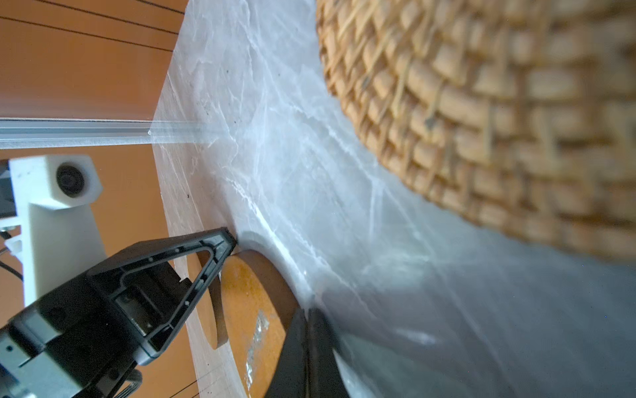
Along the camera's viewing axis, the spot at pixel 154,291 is one hundred fifty-one millimetres out.
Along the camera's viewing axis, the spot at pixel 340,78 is sixty millimetres out.
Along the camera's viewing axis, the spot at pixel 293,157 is ninety-one millimetres out.
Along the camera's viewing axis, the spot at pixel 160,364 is five hundred fifty-two millimetres out.
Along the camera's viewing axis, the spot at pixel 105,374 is one hundred twenty-seven millimetres out.
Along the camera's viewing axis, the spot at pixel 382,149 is fifty-four millimetres out.
